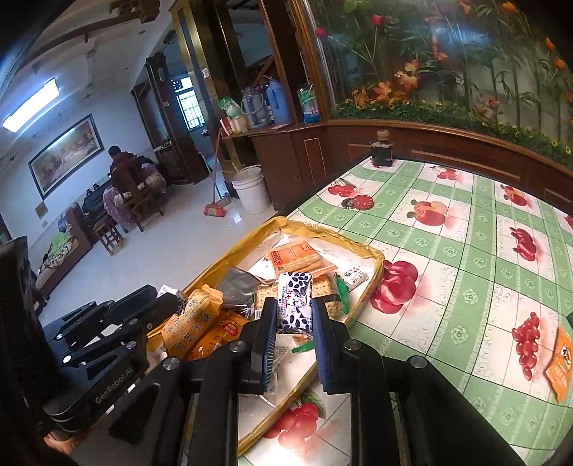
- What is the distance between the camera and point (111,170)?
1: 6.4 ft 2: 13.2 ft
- 1
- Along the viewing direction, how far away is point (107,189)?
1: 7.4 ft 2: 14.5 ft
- 1
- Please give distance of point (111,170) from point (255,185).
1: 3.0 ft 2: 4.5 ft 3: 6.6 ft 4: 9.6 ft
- 3
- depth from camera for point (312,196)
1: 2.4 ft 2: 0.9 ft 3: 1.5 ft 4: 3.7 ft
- 3
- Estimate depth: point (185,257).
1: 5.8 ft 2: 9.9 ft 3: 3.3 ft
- 1
